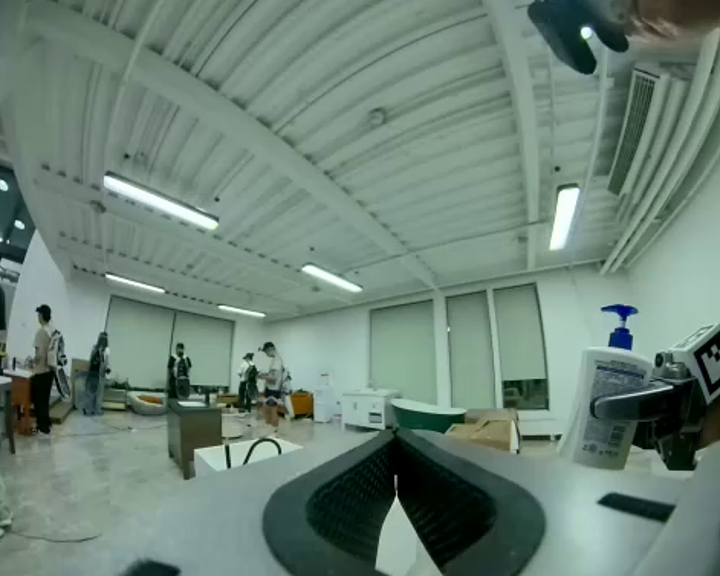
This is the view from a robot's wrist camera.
how far is pixel 525,271 from pixel 219,399 in real life
7.2 m
Which is farther from the spot the photo was taken from, pixel 427,228 or pixel 219,399?
pixel 219,399
camera to pixel 223,465 distance pls
1.2 m
Pixel 207,284 — depth?
4.6 m
